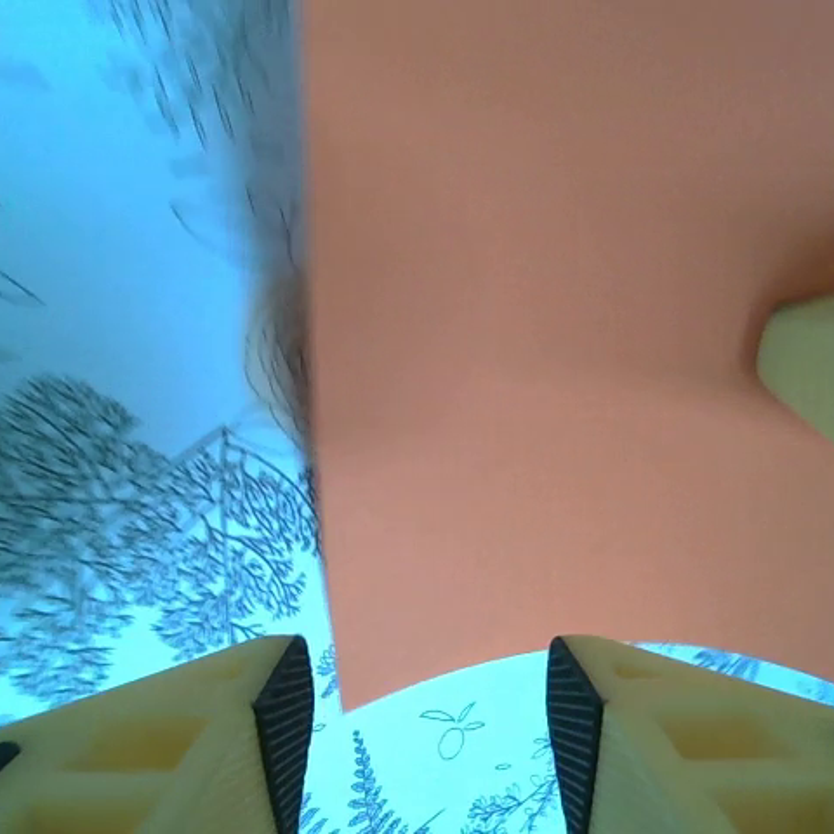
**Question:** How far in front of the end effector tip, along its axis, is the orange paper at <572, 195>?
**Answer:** 7.1 cm

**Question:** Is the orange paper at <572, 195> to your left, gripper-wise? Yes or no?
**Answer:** no

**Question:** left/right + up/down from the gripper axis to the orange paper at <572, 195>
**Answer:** right by 2.9 cm, up by 5.3 cm

